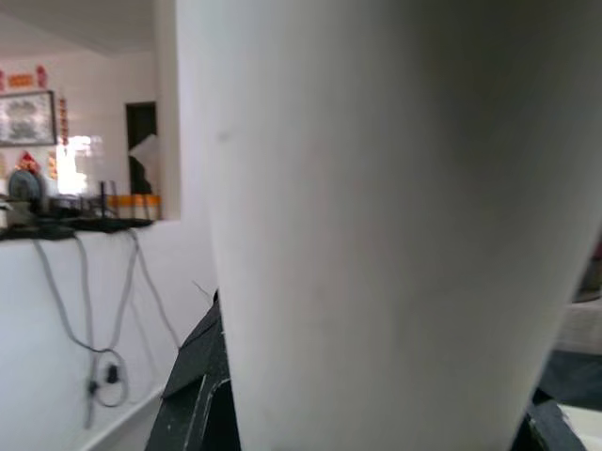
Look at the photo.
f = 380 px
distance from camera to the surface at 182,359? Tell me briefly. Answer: I'd estimate 3.1 inches.
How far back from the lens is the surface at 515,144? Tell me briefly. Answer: Close to 1.8 inches.
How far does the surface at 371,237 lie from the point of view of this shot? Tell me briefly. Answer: 1.9 inches or so.
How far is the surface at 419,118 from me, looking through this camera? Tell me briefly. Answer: It's 1.8 inches away.
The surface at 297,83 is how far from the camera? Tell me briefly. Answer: Around 1.8 inches.
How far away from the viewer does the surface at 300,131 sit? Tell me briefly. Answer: It's 1.9 inches away.
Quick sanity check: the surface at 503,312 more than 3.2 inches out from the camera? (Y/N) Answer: N
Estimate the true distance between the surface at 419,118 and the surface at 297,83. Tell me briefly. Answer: Somewhere around 0.6 inches.
